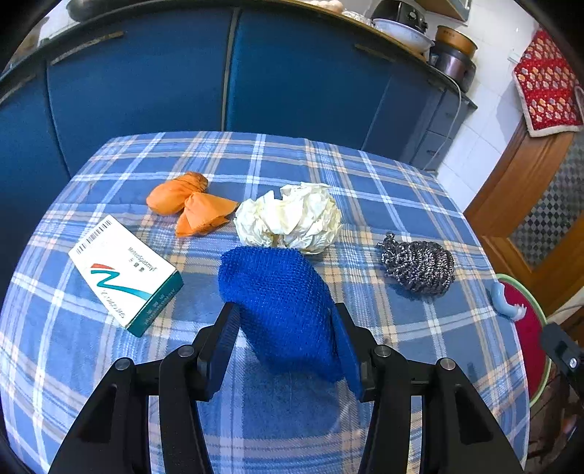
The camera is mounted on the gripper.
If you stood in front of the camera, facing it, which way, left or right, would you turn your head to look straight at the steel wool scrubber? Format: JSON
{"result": "left"}

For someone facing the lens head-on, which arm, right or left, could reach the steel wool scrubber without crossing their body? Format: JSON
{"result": "left"}

